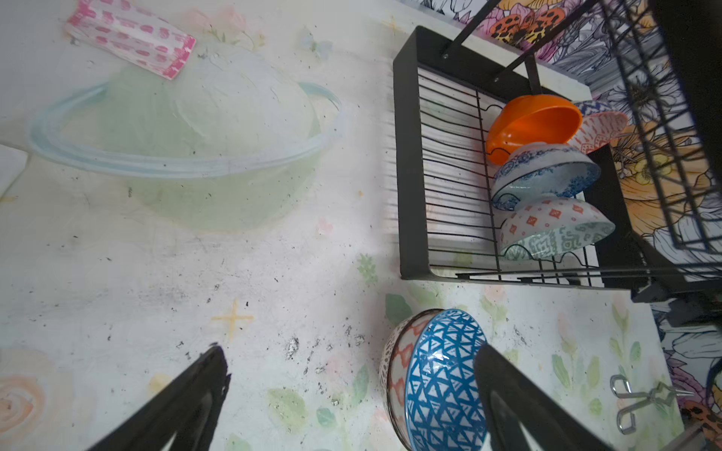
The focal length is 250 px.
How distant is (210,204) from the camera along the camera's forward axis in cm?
23.6

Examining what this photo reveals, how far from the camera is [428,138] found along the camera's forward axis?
348mm

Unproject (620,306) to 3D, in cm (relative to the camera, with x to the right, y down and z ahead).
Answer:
(50.6, 15.8, 47.6)

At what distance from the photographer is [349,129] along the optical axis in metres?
0.316

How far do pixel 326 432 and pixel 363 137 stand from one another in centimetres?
29.7

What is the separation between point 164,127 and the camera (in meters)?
0.234

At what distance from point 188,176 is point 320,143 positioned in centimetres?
13.7

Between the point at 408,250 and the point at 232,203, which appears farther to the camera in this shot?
the point at 408,250

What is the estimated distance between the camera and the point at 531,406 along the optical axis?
69 mm

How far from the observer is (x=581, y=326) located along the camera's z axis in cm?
41.7

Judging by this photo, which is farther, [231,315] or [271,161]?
[271,161]

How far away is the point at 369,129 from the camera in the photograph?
0.328 metres

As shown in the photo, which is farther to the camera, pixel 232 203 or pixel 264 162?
pixel 264 162

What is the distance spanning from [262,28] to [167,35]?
3.88 inches

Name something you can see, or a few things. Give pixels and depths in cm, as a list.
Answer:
- dish rack (406,156): 28.7 cm

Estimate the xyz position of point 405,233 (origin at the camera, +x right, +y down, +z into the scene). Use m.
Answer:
(0.058, 0.016, 0.273)

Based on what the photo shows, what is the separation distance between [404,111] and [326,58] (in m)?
0.121

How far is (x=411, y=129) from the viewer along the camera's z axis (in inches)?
11.11
